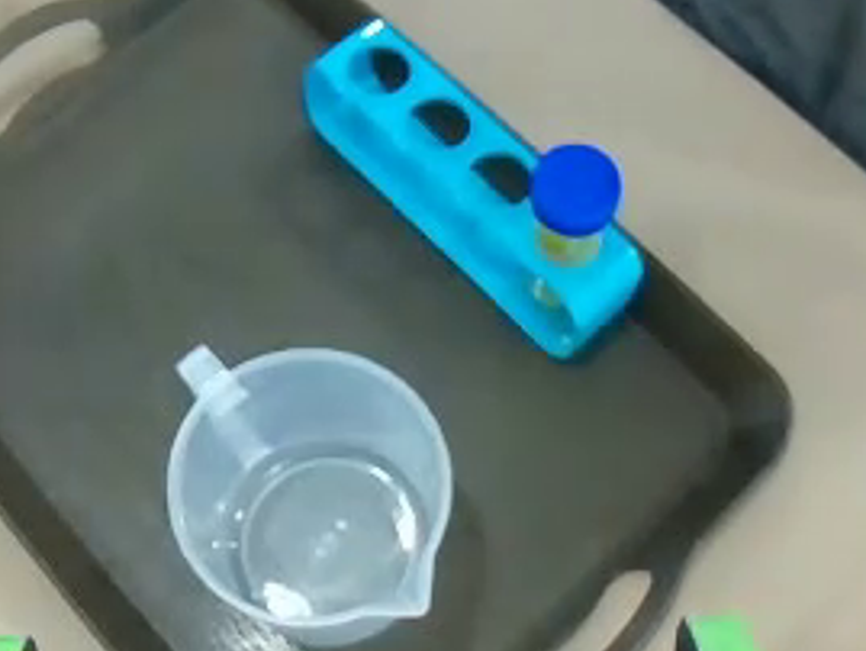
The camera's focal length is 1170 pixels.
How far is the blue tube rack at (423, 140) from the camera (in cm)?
51.7
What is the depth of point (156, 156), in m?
0.57
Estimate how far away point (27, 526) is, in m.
0.48
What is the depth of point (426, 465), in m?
0.41
